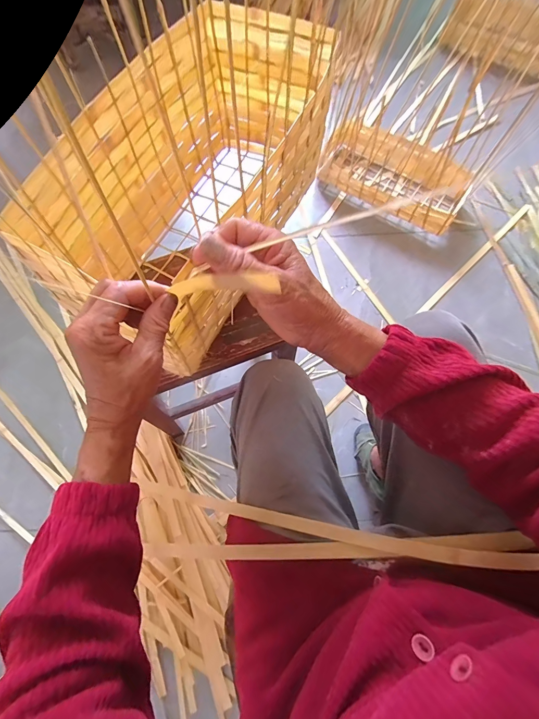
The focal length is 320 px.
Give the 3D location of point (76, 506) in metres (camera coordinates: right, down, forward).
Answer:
(-0.143, 0.109, 0.216)

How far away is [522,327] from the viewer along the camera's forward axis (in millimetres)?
902

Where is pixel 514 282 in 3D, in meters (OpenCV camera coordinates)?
(0.671, -0.204, 0.936)

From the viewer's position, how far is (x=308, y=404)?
40.8cm

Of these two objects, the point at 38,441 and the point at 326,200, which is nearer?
the point at 38,441

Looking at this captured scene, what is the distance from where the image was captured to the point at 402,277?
0.942 meters

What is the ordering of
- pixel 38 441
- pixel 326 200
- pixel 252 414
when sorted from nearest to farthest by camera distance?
pixel 252 414
pixel 38 441
pixel 326 200

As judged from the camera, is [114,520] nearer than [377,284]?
Yes

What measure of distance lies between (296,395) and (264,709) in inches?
12.34

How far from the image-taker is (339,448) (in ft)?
2.632

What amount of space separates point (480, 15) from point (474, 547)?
5.451 feet

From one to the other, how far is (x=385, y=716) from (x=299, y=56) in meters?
0.659

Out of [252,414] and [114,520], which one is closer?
[114,520]

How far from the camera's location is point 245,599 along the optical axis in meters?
0.321

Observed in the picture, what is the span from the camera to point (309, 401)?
412 millimetres

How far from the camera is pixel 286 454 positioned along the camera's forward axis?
37.1cm

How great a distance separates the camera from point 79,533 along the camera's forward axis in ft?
0.675

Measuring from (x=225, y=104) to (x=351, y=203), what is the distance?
602mm

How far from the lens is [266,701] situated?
27.6 cm

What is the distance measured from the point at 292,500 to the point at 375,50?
1640 millimetres

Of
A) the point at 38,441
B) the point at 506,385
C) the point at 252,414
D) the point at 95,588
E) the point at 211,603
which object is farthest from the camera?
the point at 38,441

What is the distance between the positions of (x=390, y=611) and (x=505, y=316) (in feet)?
3.027

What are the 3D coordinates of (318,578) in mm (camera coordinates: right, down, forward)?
(49, 222, 305)
